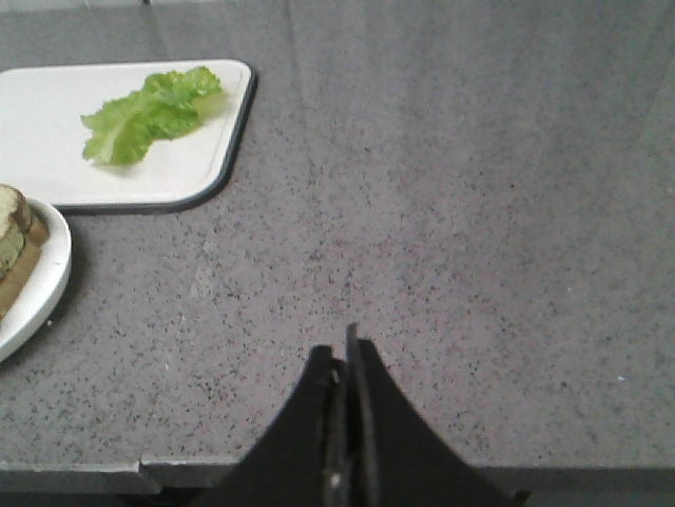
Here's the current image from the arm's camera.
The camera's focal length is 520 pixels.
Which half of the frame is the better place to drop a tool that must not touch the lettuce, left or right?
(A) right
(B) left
(A)
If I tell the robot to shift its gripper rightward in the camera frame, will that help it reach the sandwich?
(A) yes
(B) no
(B)
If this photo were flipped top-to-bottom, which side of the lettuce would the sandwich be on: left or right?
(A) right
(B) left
(B)
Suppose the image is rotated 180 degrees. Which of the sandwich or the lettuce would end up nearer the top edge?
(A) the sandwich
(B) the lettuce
(A)
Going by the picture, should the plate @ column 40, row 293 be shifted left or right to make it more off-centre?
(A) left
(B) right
(A)
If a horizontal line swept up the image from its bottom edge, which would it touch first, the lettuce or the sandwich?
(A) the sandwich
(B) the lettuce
(A)
